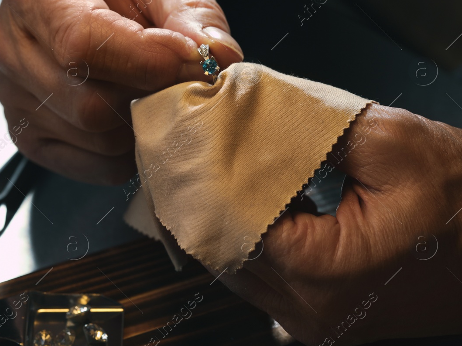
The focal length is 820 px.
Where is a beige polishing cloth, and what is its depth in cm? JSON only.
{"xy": [230, 157], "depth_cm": 30.1}
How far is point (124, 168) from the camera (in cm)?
42.1
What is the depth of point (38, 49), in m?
0.395
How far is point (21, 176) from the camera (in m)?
0.439
